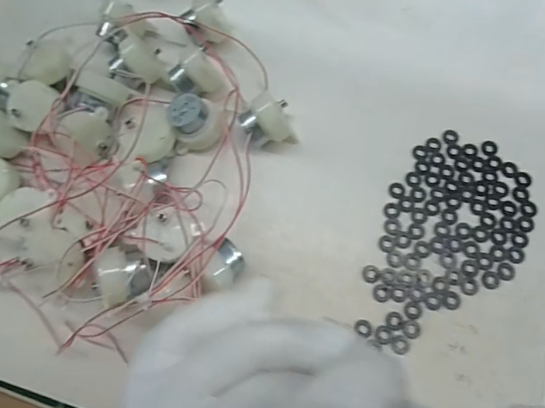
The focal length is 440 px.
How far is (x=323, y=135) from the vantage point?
293 mm

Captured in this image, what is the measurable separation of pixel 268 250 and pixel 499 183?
153 mm

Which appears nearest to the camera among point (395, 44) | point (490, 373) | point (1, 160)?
point (490, 373)

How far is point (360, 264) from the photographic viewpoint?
266mm

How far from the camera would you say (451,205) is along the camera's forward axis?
0.273 meters

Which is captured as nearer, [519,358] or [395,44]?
[519,358]

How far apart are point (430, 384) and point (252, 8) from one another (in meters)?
0.274

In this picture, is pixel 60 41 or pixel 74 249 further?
pixel 60 41

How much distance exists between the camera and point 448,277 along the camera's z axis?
0.856 feet

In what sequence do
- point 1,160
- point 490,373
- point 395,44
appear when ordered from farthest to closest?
point 395,44 → point 1,160 → point 490,373

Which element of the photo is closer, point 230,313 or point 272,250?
point 230,313

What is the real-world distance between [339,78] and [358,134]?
4.5cm

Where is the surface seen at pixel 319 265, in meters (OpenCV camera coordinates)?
(0.029, 0.038, 0.267)

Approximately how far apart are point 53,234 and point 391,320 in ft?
0.665

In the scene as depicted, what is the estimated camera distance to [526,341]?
249 mm

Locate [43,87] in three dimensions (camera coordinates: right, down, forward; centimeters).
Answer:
(-14.9, -7.6, 28.3)

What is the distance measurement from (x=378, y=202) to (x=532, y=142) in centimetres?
11.0

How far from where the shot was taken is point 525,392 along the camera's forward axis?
23.9cm

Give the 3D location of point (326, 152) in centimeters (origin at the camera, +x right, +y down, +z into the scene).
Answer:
(3.6, -3.5, 28.9)

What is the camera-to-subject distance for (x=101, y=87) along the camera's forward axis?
29.0 cm

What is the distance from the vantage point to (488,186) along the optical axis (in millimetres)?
276

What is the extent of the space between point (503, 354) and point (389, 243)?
87 millimetres

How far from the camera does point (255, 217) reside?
0.276 m
